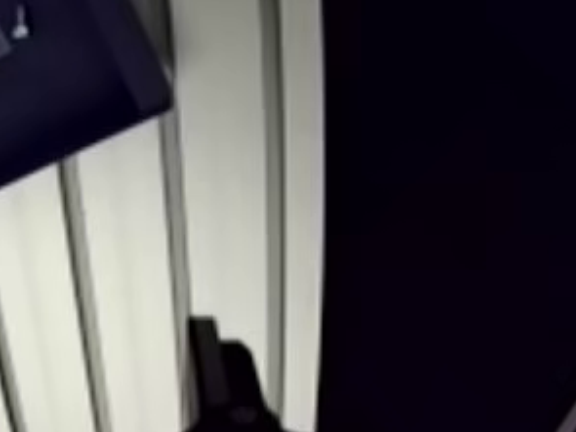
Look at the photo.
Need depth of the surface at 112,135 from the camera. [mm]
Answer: around 313 millimeters
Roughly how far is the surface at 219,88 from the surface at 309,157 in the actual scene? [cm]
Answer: around 6 centimeters
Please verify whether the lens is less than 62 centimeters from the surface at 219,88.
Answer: yes
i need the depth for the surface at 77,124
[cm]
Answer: around 33 centimeters
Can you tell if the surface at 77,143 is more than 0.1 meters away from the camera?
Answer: yes
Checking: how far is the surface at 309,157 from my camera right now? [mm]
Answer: around 366 millimeters
